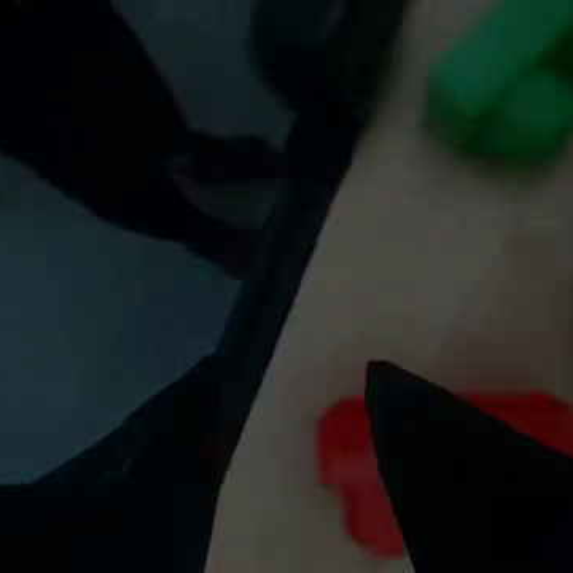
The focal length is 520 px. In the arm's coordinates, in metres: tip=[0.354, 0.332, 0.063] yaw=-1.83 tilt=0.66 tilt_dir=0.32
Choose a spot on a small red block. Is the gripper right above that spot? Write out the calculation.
Small red block: pixel (344, 463)
Where the gripper would land: (366, 377)
Offset right in the image ≈ 0.000 m
Offset up in the image ≈ -0.023 m
Image right, in the arm's axes = (cos(yaw), sin(yaw)) = (cos(-1.83), sin(-1.83)) = (-0.256, -0.967)
Image up, in the arm's axes = (-sin(yaw), cos(yaw)) = (0.967, -0.256)
Move = offset right × image right + offset up × image up = 0.000 × (-0.256, -0.967) + (-0.023) × (0.967, -0.256) = (-0.022, 0.006) m
Target = tip + move = (0.354, 0.332) + (-0.022, 0.006) = (0.332, 0.338) m
Distance to move = √((-0.022)² + 0.006²) = 0.023 m
Lined up (within 0.02 m)? 0.023 ≥ 0.02, so no
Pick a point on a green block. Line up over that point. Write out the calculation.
Green block: pixel (529, 72)
Where the gripper would land: (366, 377)
Offset right in the image ≈ 0.052 m
Offset up in the image ≈ 0.080 m
Image right, in the arm's axes = (cos(yaw), sin(yaw)) = (cos(-1.83), sin(-1.83)) = (-0.256, -0.967)
Image up, in the arm's axes = (-sin(yaw), cos(yaw)) = (0.967, -0.256)
Move = offset right × image right + offset up × image up = 0.052 × (-0.256, -0.967) + 0.080 × (0.967, -0.256) = (0.064, -0.071) m
Target = tip + move = (0.354, 0.332) + (0.064, -0.071) = (0.418, 0.261) m
Distance to move = √(0.064² + (-0.071)²) = 0.096 m
Lined up to begin with (within 0.02 m)? 0.096 ≥ 0.02, so no
